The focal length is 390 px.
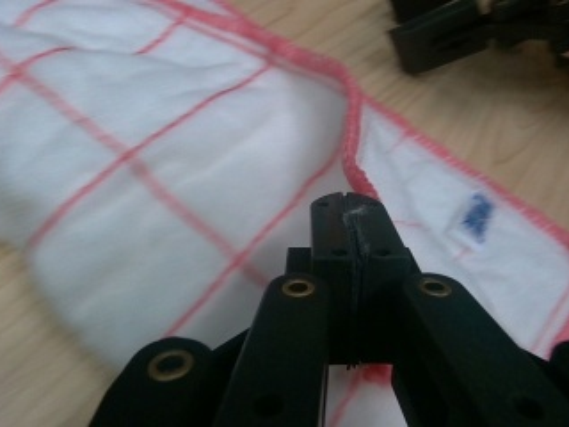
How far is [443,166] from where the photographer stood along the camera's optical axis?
0.160 metres

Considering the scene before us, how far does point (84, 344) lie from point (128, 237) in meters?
0.033

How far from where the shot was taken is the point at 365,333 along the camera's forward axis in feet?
0.260

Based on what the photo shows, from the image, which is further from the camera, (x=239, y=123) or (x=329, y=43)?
(x=329, y=43)

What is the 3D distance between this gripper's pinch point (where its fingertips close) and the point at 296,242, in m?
0.024

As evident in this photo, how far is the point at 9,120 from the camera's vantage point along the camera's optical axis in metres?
0.131

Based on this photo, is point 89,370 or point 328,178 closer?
point 89,370

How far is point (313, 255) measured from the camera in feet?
0.259

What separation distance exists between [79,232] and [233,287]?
0.051 meters

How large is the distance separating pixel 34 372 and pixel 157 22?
0.150 meters

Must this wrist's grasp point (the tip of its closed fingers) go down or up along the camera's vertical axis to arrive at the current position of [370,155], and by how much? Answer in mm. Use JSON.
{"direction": "up", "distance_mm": 31}

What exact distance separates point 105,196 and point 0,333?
0.047 m

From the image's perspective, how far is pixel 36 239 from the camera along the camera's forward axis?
121mm

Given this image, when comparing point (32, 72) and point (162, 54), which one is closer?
point (32, 72)

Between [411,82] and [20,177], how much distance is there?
0.166 metres

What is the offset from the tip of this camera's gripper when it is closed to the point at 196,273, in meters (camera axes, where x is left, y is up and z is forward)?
(0.044, -0.011, 0.011)

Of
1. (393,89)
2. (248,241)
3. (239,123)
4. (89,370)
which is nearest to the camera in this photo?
(89,370)

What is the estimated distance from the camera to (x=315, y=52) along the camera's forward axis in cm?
18.6

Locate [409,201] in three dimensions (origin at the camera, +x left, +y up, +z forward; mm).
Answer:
(-49, 4, 147)

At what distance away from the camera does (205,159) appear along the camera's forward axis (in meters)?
0.142

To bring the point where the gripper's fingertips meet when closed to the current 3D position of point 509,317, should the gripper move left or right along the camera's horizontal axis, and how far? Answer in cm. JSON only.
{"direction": "right", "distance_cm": 6.1}

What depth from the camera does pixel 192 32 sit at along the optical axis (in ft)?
0.597

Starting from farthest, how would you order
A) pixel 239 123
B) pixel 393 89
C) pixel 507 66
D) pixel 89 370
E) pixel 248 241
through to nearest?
pixel 507 66 → pixel 393 89 → pixel 239 123 → pixel 248 241 → pixel 89 370

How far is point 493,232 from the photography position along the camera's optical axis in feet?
0.477

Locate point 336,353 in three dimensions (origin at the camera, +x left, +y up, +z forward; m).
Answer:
(-0.011, -0.029, 0.080)

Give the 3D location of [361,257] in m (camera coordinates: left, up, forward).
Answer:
(-0.016, -0.009, 0.080)

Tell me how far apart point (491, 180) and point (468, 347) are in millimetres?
126
